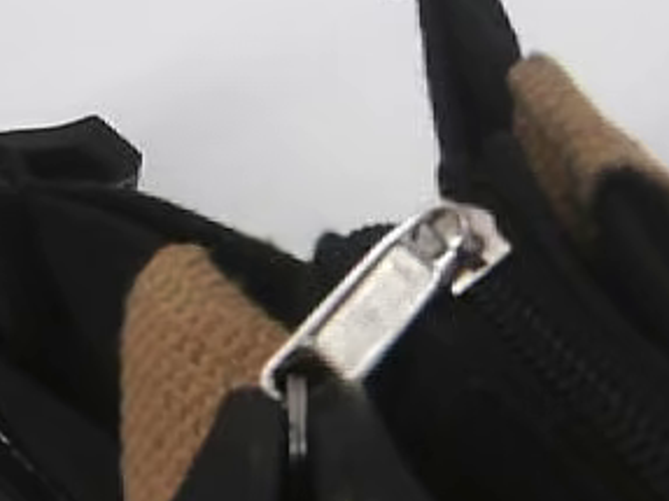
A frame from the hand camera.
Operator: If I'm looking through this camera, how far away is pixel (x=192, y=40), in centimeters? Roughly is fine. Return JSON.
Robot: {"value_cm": 51}
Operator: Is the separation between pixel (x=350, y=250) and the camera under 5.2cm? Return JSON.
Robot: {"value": false}
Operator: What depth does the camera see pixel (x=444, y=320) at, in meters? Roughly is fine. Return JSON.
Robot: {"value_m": 0.11}
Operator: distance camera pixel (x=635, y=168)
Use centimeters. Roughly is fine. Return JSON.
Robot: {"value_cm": 12}
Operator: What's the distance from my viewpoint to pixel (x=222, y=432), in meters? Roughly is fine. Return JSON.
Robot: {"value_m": 0.11}
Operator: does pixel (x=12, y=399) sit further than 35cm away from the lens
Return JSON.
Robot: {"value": false}
